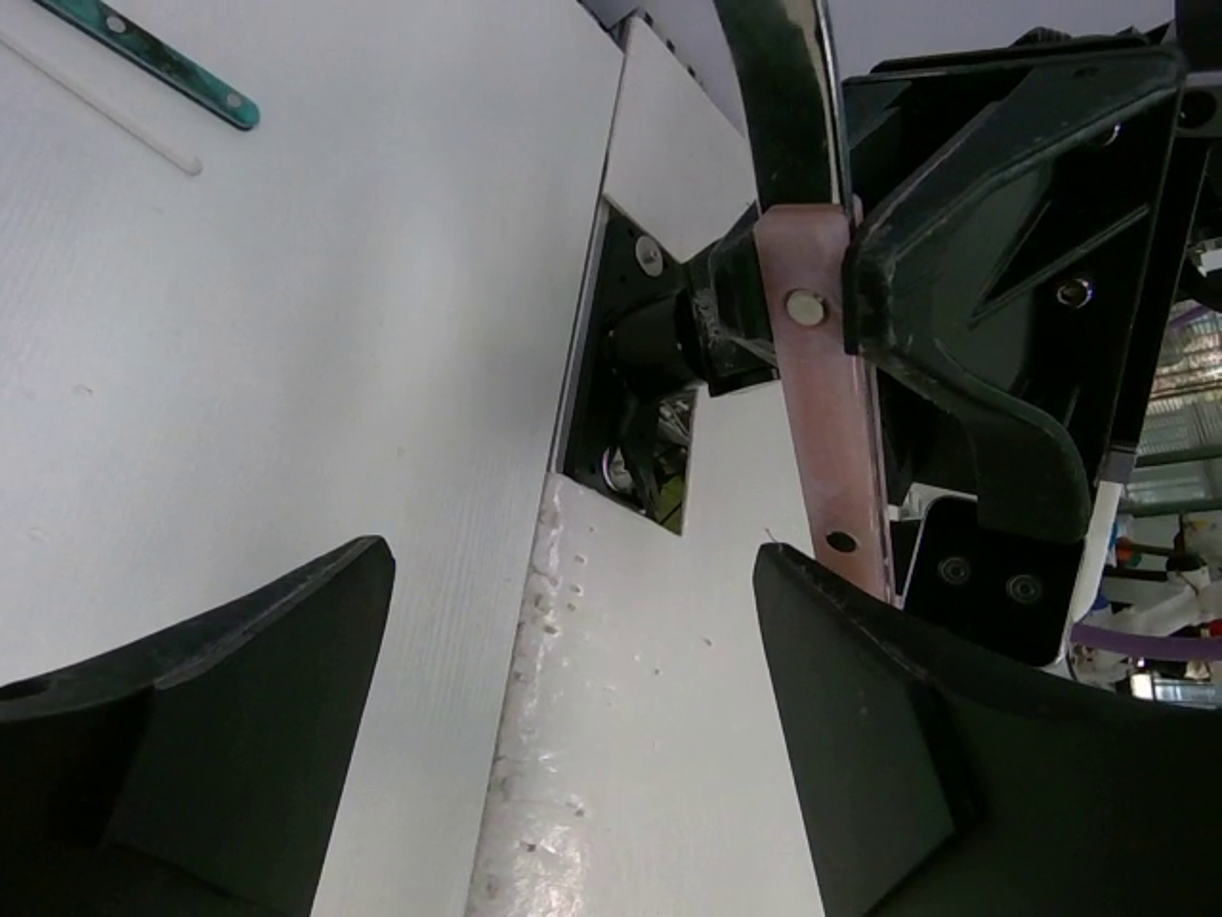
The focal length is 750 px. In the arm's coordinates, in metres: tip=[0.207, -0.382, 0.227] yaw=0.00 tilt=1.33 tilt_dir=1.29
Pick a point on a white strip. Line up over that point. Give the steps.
White strip: at (184, 161)
Going straight down, the gripper lands at: (186, 627)
Offset right in the picture ≈ -0.038 m
Offset up in the picture ≈ 0.183 m
Picture right, in the arm's axes = (cos(yaw), sin(yaw)) = (cos(0.00), sin(0.00)) = (1.000, 0.000)
Picture up, in the arm's axes = (-sin(yaw), cos(yaw)) = (0.000, 1.000)
Move = offset right × picture right + offset up × picture up = -0.038 × (1.000, 0.000) + 0.183 × (0.000, 1.000) = (-0.038, 0.183) m
Target = tip + move = (0.207, -0.382) + (-0.038, 0.183) = (0.169, -0.199) m
Length of the move = √((-0.038)² + 0.183²) = 0.187 m
Lined up before moving (within 0.02 m)? 0.187 ≥ 0.02, so no
